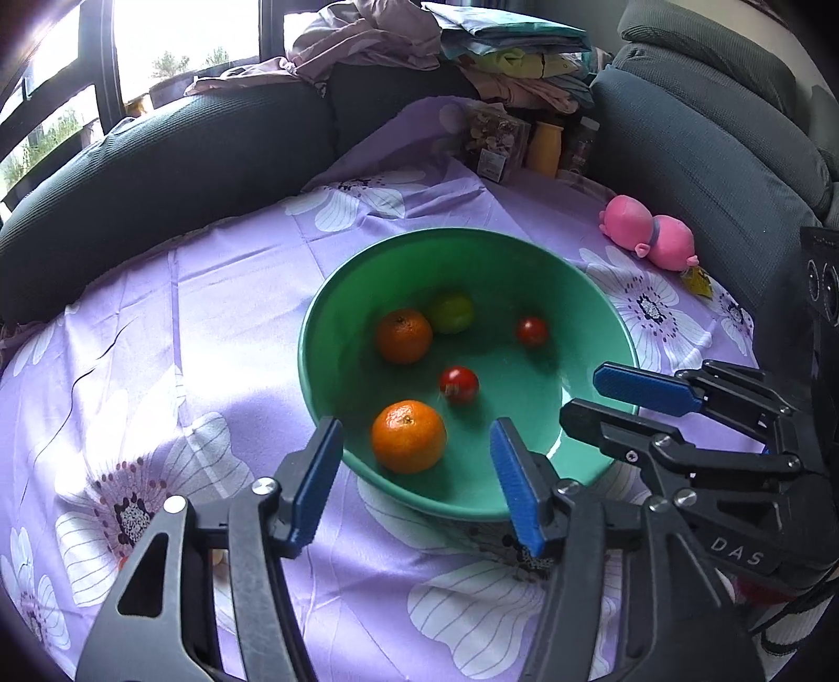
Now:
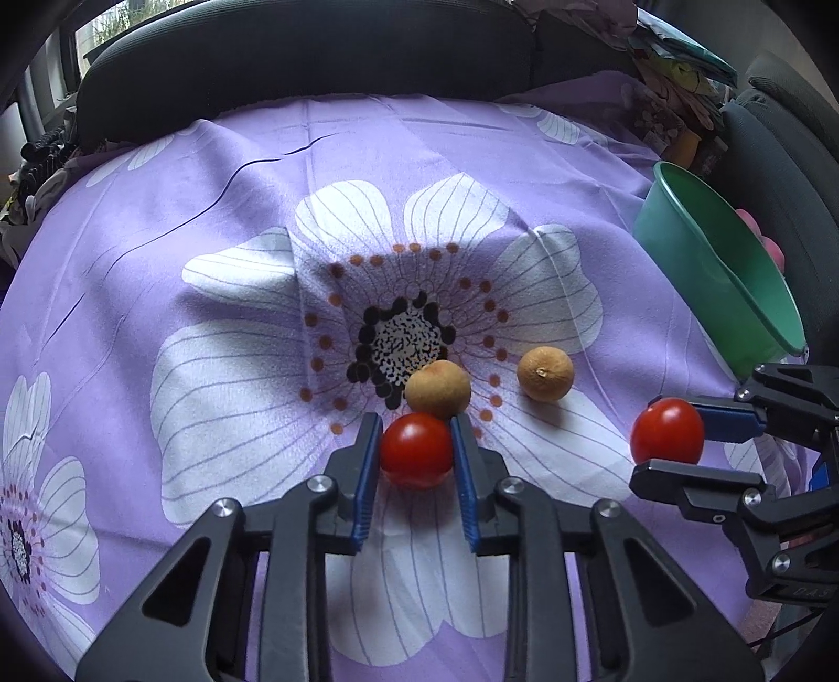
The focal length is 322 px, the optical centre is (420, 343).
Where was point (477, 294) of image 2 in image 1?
[160, 490]
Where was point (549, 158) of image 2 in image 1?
[297, 273]
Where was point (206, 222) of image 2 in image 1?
[68, 429]
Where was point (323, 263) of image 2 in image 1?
[93, 481]
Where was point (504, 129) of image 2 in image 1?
[267, 249]
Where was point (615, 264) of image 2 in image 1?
[266, 434]
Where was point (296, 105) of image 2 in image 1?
[119, 281]
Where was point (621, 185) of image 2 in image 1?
hidden
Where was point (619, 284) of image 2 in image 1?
[268, 455]
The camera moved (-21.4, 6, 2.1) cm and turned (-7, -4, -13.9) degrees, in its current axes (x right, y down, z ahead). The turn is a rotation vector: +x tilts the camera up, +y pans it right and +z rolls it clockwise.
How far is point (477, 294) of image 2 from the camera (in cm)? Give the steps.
In image 1: (160, 490)
Lens distortion: too large to triangulate
Depth ≈ 15.0 cm
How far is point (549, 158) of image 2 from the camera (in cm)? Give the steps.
In image 1: (297, 273)
Lens distortion: too large to triangulate
Depth ≈ 27.7 cm
